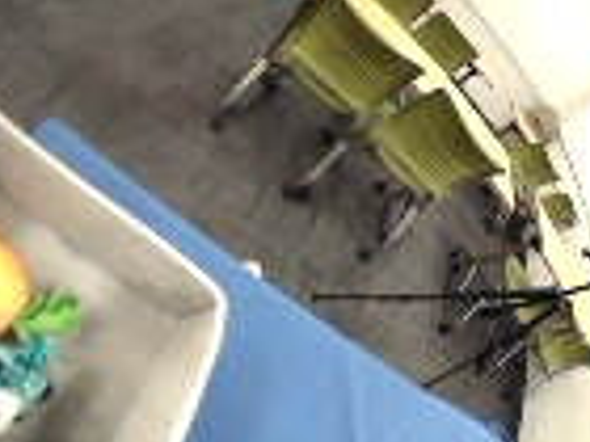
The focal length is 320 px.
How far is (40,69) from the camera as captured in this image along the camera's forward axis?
43.29 inches

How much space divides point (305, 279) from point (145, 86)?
1192 millimetres

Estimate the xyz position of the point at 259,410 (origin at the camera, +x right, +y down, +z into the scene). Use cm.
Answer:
(-4.2, 24.0, 35.7)

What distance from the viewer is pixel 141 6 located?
1669mm

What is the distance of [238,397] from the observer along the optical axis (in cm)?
35.0

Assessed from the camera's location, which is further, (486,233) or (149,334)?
(486,233)

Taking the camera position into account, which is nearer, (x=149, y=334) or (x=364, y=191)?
(x=149, y=334)

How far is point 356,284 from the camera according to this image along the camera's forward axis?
61.41 inches

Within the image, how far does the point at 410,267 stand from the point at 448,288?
388mm

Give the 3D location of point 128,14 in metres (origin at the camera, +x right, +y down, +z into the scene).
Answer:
(-0.940, -1.274, 1.572)

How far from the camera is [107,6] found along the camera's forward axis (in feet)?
4.99

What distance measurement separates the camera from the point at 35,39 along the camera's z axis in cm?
115.6

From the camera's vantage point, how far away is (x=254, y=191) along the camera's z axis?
146.4 centimetres

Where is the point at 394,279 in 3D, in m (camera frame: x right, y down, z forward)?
(0.559, 0.319, 1.734)

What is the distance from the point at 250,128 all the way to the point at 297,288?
2.825ft

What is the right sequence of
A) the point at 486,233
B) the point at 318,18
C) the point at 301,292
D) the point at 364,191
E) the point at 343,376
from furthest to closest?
1. the point at 486,233
2. the point at 364,191
3. the point at 301,292
4. the point at 318,18
5. the point at 343,376

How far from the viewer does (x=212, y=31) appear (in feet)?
6.22

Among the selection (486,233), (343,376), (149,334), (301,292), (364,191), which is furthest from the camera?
(486,233)

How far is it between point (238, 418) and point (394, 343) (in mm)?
1398

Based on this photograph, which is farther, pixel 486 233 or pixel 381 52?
pixel 486 233

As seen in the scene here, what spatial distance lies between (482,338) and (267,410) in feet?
6.95

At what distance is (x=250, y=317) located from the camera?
0.41 meters

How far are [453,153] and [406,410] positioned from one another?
87.6 cm
